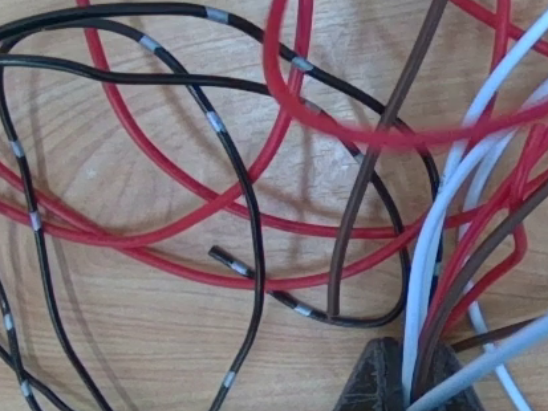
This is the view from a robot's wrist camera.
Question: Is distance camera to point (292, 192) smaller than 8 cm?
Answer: Nope.

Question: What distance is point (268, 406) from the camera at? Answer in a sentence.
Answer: The depth is 15.8 cm.

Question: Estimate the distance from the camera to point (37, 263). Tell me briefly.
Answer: 16.0 cm, roughly.

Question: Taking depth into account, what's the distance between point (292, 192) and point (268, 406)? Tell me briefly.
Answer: 4.1 cm

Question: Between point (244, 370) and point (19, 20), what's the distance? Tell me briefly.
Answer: Around 6.9 cm.

